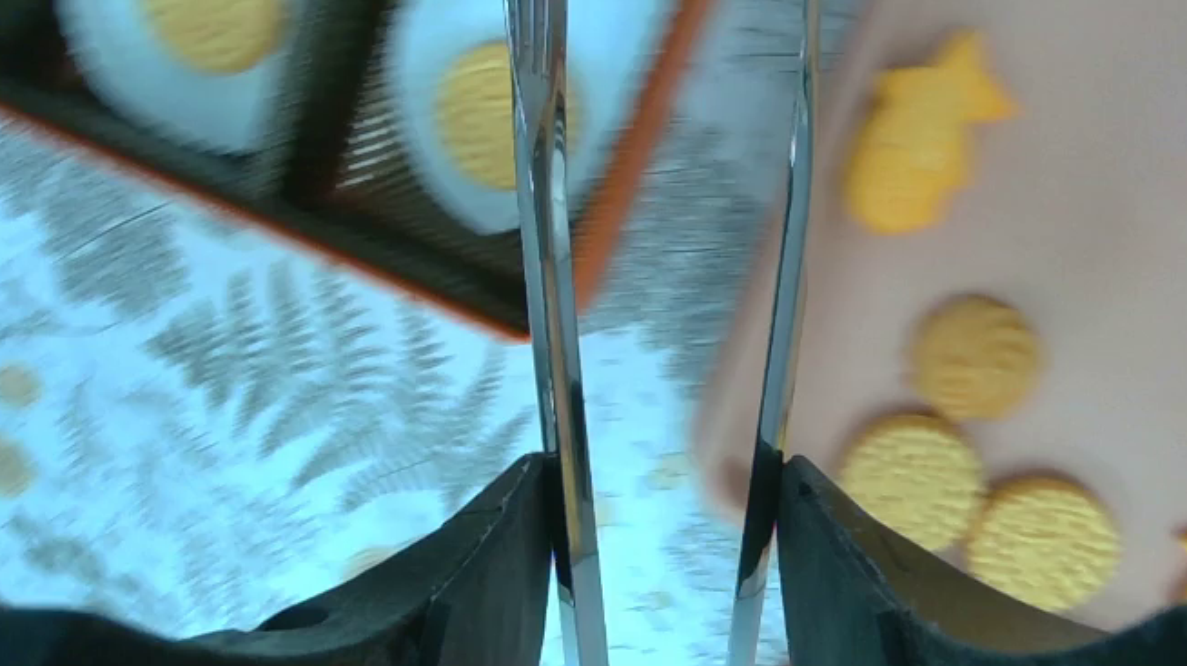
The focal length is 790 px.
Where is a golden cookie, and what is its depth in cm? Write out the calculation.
Location: (910, 478)
Edge pixels: (865, 433), (971, 518)
Size in pixels = √((971 - 865)² + (518 - 433)²) = 136 px
True size ≈ 4.6 cm
Depth = focal length · true size / size in pixels = 790 · 4.6 / 136 = 26.7 cm
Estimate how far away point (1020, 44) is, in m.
0.24
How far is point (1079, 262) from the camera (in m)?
0.25
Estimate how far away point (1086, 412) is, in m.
0.26
